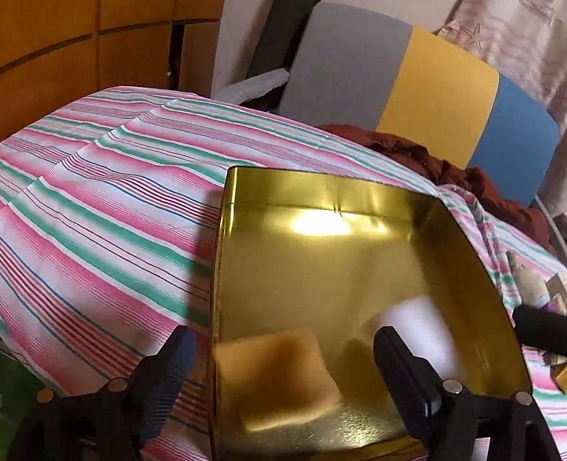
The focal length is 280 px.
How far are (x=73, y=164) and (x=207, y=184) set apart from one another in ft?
0.739

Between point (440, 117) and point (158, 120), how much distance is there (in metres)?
0.911

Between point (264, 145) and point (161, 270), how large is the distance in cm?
27.7

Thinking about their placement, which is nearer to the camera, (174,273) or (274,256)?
(174,273)

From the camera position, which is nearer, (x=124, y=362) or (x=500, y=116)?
(x=124, y=362)

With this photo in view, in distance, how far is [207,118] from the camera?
0.478m

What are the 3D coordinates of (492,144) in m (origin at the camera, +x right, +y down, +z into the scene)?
(0.793, -0.348, 0.797)

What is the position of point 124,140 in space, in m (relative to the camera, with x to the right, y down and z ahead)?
(-0.260, -0.153, 0.385)

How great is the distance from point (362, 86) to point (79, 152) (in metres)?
0.907

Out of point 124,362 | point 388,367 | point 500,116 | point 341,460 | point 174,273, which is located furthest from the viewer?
point 500,116

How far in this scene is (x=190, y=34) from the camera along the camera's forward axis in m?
0.942

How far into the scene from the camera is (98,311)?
0.187m

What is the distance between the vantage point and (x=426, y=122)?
86.1 cm

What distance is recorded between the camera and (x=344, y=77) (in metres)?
0.893

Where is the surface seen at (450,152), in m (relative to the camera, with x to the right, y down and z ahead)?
(0.623, -0.305, 0.875)

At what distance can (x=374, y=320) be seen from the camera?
239mm

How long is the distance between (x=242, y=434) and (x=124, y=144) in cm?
42.2

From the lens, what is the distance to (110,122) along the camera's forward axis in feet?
1.395

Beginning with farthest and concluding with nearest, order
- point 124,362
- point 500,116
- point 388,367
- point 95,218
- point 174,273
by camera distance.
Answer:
point 500,116, point 95,218, point 174,273, point 124,362, point 388,367

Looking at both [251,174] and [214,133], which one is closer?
[251,174]

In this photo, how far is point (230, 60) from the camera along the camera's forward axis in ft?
4.123

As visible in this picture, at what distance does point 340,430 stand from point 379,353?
115mm

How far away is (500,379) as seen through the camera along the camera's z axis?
183 mm
